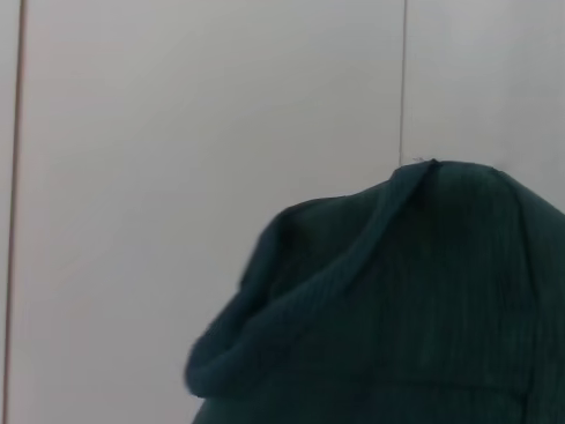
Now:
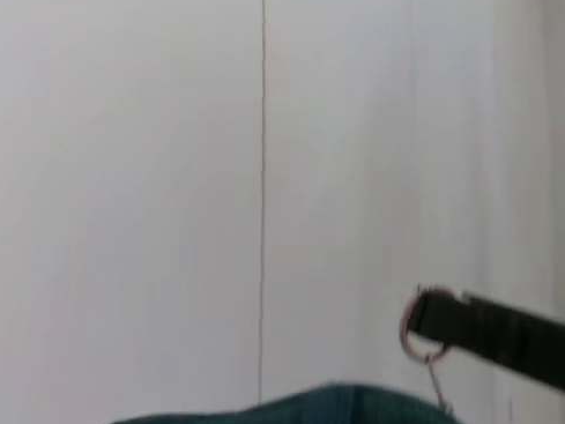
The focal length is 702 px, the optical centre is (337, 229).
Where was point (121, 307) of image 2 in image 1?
[274, 165]
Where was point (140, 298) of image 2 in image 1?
[290, 158]
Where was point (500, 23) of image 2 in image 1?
out of view
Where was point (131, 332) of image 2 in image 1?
[282, 187]
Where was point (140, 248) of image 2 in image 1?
[290, 112]
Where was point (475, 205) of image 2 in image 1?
out of view
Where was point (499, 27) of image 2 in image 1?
out of view
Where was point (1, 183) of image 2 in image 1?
[174, 42]
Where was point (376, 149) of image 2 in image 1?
[518, 28]
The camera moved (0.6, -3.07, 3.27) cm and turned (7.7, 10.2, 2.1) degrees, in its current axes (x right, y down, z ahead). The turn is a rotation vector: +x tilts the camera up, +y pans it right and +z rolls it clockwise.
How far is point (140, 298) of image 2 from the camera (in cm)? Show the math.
In image 1: (290, 158)
Lens distortion: small
With the camera's turn undone = (290, 158) rotated by (-7.7, -10.2, -2.1) degrees = (161, 256)
Shift in y = 256 - 298 = -42 px
Pixels from centre = 256 - 229 = 27 px
Depth = (focal length × move down - pixels from centre × move ahead) / shift = (702 × (-3.07) - 27 × 3.27) / (-42) = (-2155.14 - 88.29) / (-42) = -2243.43 / (-42) = 53.4 cm
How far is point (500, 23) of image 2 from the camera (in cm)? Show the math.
In image 1: out of view, so can't triangulate
Depth ≈ 135.5 cm
